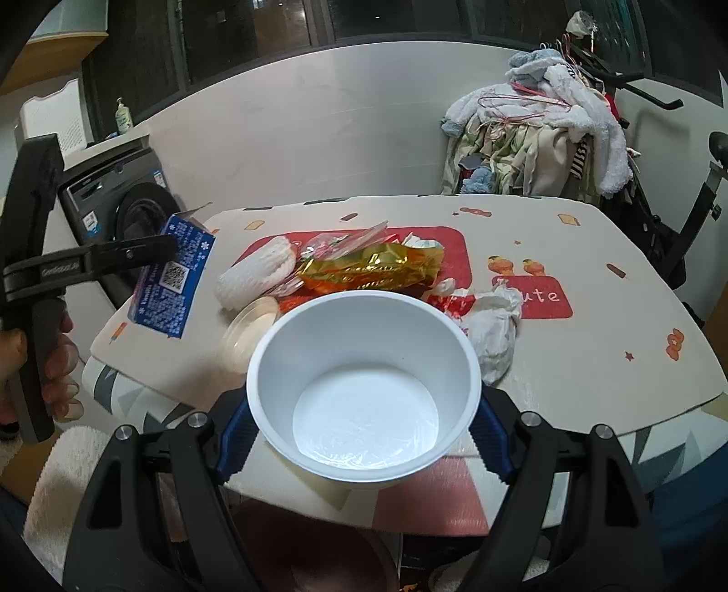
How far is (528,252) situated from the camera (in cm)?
35.2

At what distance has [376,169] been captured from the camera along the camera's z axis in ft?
3.90

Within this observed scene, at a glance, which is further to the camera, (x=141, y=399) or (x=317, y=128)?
(x=317, y=128)

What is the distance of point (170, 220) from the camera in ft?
0.52

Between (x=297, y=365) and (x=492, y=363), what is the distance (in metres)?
0.16

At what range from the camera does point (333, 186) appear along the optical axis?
4.024ft

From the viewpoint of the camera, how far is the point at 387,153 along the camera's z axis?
1143mm

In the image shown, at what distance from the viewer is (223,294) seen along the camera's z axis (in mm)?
325

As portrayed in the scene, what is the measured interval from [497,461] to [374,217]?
485mm

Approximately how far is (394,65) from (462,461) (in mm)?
1291

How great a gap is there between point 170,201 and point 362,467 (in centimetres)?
141.0

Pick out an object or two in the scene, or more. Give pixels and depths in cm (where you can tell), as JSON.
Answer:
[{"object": "white paper bowl", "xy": [364, 387], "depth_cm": 11.9}, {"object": "crumpled white bag", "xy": [496, 333], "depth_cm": 21.8}, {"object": "white foam net sleeve", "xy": [255, 273]}, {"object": "clear plastic lid", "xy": [250, 328]}, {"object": "gold foil wrapper", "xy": [378, 269], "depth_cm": 24.9}]

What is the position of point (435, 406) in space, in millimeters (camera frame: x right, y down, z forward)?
(30, 49, 110)

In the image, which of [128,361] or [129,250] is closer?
[129,250]

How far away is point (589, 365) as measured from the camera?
0.649 feet

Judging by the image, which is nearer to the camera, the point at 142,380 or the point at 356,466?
the point at 356,466

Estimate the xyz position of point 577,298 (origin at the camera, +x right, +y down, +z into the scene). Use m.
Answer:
(0.257, 0.008, 0.266)

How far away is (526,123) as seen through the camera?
2.164 feet
